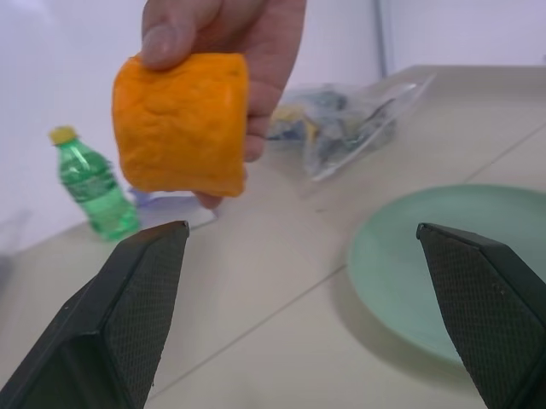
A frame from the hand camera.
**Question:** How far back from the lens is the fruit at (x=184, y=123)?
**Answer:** Approx. 4.6in.

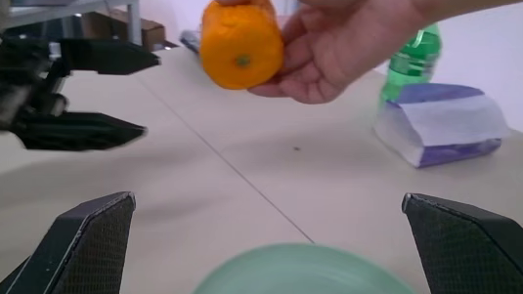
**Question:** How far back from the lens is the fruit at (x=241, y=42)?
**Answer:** Approx. 10.2in.

